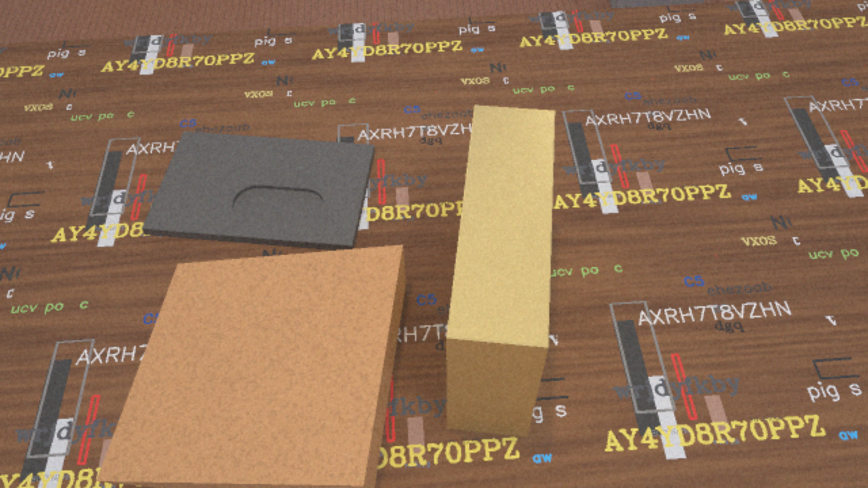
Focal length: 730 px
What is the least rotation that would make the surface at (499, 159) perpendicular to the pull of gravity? 0°
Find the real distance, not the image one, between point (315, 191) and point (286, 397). 17.7 cm
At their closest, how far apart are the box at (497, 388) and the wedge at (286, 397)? 3.9 cm
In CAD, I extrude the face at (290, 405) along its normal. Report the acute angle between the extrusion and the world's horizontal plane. 75°
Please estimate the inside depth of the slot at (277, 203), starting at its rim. 0.4 cm
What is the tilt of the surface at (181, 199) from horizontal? 0°
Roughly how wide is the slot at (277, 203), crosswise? 3.3 cm
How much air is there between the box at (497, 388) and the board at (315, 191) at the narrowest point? 8.1 cm
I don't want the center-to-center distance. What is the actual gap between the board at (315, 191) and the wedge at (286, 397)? 2.2 cm
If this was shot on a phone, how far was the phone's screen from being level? 36°
